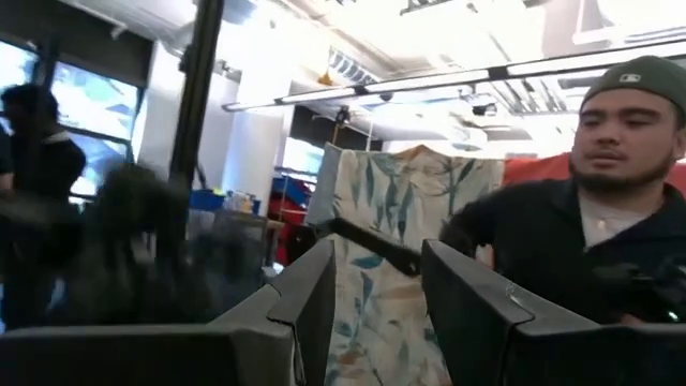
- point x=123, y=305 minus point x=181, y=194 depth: -6.7 cm
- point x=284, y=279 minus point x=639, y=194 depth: -48.1 cm
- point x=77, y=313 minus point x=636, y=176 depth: -31.2 cm
